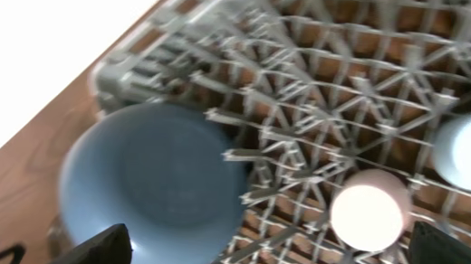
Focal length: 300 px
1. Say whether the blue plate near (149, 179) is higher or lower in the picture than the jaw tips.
higher
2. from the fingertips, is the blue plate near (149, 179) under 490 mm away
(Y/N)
Y
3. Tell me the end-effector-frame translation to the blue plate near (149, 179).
114 mm to the left / 74 mm down / 158 mm forward
